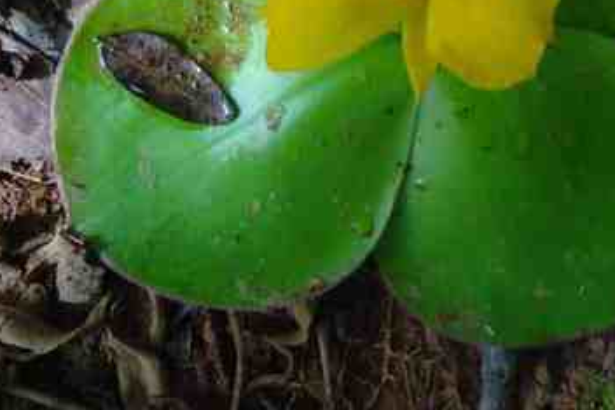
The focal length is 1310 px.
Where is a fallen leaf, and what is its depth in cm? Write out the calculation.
Position in the image: (166, 77)
Edge pixels: (100, 39), (234, 117)
Size in pixels = √((234 - 100)² + (117 - 39)²) = 155 px
True size ≈ 3.0 cm
Distance = focal length × true size / size in pixels = 1310 × 3.0 / 155 = 25.4 cm
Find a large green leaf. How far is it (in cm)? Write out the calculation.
Position in the image: (233, 171)
Edge pixels: (58, 95), (390, 210)
Size in pixels = √((390 - 58)² + (210 - 95)²) = 351 px
True size ≈ 6.7 cm
Distance = focal length × true size / size in pixels = 1310 × 6.7 / 351 = 25.0 cm
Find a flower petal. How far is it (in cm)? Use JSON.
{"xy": [488, 0], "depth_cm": 20.0}
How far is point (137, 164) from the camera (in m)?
0.253
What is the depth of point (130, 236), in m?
0.252
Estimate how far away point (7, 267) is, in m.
0.279
